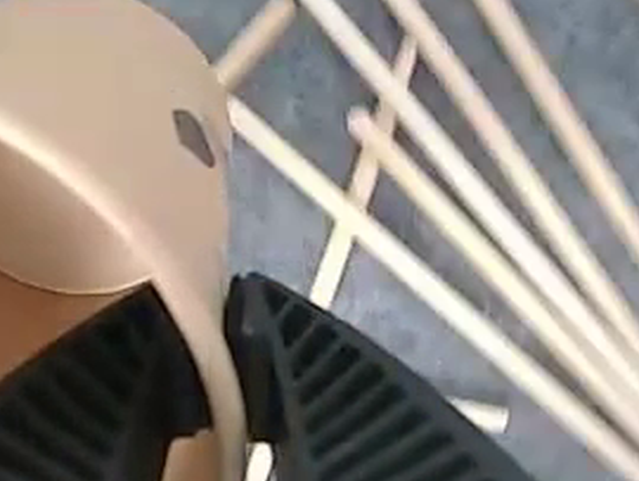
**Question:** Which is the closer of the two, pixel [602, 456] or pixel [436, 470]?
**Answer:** Pixel [436, 470].

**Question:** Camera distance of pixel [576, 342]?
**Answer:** Around 278 mm.

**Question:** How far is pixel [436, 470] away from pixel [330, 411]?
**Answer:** Around 14 mm.

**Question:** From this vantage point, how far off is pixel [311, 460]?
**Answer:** Around 102 mm.

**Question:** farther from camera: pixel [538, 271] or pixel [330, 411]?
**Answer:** Pixel [538, 271].

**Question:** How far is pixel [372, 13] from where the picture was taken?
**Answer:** Around 261 mm.

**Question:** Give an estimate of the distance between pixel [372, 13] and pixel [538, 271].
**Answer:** Around 78 mm.

